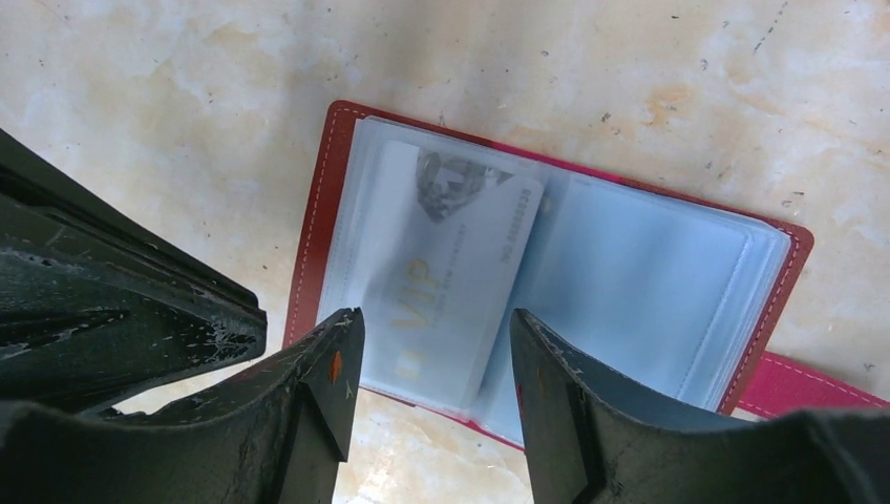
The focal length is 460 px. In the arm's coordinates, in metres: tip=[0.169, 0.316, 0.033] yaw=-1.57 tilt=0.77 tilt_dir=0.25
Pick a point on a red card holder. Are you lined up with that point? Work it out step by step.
Red card holder: at (777, 385)
Going straight down, the gripper lands at: (440, 310)
Gap right in the image: about 0.111 m
Gap up in the image: about -0.021 m
Image right, in the arm's axes = (cos(yaw), sin(yaw)) = (cos(-1.57), sin(-1.57)) = (0.001, -1.000)
Image up, in the arm's axes = (-sin(yaw), cos(yaw)) = (1.000, 0.001)
Move = gap right * image right + gap up * image up = 0.111 * (0.001, -1.000) + (-0.021) * (1.000, 0.001) = (-0.021, -0.111) m
New position = tip + move = (0.169, 0.316) + (-0.021, -0.111) = (0.148, 0.205) m
Distance to move = sqrt((-0.021)^2 + (-0.111)^2) = 0.113 m
Lined up (within 0.02 m)? 0.113 >= 0.02, so no
